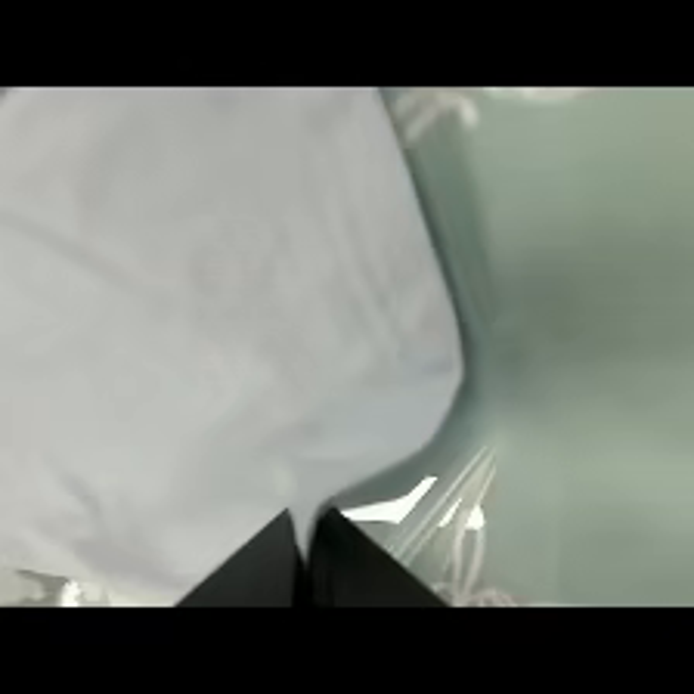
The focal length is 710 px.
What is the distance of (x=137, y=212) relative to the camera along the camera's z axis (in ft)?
0.75

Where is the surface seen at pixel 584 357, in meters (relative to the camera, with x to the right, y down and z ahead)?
(0.066, -0.006, 0.166)

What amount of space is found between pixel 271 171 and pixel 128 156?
55 millimetres

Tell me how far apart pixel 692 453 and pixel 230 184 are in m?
0.14

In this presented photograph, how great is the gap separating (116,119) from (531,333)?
13.5cm

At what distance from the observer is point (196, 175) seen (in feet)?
0.67

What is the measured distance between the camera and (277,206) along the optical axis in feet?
0.63

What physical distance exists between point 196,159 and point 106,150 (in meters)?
0.04

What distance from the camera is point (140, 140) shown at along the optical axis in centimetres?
21.1

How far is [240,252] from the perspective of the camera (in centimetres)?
21.0

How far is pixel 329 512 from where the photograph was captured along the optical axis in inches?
7.44

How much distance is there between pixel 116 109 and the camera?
0.21 metres

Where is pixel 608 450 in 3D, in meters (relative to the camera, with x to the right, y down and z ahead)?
(0.075, 0.016, 0.173)

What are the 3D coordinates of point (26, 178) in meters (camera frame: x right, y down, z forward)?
(-0.097, -0.073, 0.250)

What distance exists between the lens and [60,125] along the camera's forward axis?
8.93 inches

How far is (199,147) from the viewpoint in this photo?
0.651ft

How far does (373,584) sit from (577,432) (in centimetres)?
7.0
